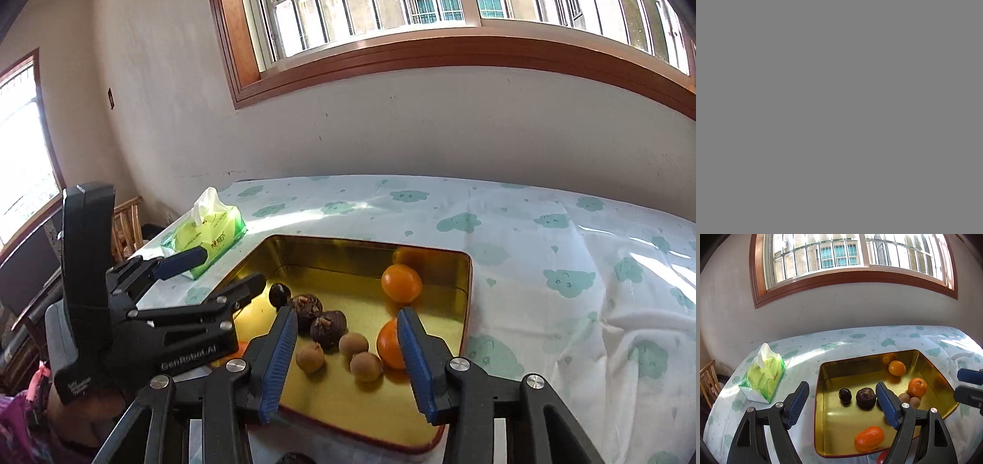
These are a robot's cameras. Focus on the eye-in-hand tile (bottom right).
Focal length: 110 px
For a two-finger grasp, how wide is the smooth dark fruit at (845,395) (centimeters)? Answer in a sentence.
For the smooth dark fruit at (845,395), the width is 2.3 cm.

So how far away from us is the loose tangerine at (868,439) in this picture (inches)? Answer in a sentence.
The distance from the camera to the loose tangerine at (868,439) is 3.9 in.

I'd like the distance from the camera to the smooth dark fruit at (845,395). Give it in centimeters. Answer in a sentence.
Along the camera's viewing axis, the smooth dark fruit at (845,395) is 18.4 cm out.

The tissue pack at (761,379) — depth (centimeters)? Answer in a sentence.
Along the camera's viewing axis, the tissue pack at (761,379) is 19.2 cm out.

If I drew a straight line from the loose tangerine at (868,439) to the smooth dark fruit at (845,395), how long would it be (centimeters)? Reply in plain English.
Straight-line distance, the loose tangerine at (868,439) to the smooth dark fruit at (845,395): 9.3 cm.

